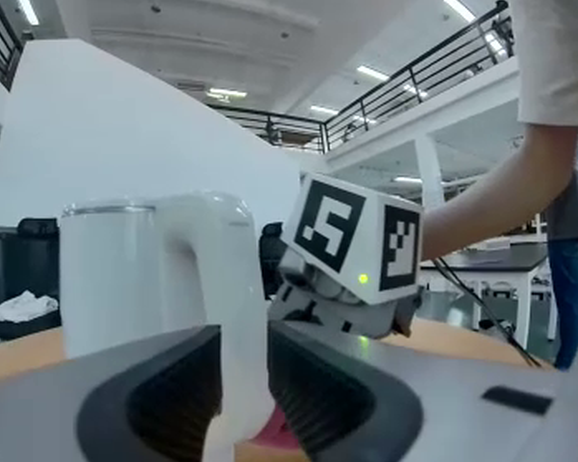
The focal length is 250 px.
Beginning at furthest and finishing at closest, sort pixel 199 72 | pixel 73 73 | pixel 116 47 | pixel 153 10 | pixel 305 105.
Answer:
pixel 305 105 > pixel 199 72 > pixel 116 47 > pixel 153 10 > pixel 73 73

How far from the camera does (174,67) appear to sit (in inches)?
234.60

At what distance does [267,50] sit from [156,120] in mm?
5144

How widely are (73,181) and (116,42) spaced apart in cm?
527.1

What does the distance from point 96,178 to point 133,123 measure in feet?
2.703

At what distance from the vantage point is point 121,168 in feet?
8.068

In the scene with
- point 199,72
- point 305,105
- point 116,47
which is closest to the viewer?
point 116,47

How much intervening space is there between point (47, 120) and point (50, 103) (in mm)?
231

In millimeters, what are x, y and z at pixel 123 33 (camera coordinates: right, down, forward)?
(-3969, -4896, 4201)

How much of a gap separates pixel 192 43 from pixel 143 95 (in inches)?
163.39

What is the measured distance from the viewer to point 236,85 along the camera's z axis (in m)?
7.398

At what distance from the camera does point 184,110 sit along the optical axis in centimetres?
285.7

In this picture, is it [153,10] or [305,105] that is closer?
[153,10]

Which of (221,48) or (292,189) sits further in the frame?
(221,48)

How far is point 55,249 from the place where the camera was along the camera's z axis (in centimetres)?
149.0

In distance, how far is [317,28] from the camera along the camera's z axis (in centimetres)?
547.0

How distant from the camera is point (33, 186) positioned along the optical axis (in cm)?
191.4

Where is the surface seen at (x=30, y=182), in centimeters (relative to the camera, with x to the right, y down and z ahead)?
(-288.9, -46.7, 189.1)

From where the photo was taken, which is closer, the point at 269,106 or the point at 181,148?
the point at 181,148

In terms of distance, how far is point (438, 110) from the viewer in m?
3.395

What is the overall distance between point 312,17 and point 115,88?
5428 mm

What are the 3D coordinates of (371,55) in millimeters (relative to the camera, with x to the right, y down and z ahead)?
(2397, -4594, 5752)

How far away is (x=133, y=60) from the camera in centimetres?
524.2
